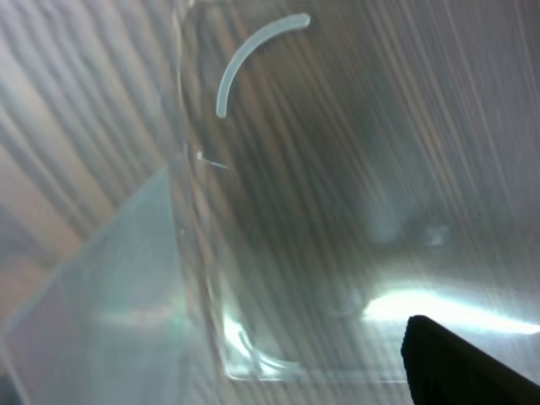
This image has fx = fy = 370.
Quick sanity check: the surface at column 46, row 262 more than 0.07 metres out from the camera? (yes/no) yes
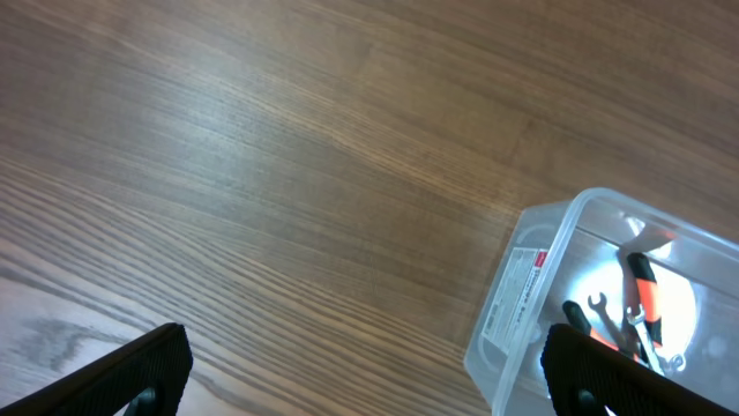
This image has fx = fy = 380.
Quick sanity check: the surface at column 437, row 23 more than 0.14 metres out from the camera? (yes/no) yes
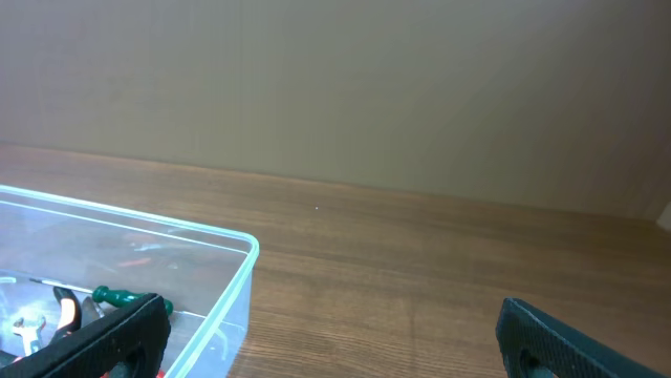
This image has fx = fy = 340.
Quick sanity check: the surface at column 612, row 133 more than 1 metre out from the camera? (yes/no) no
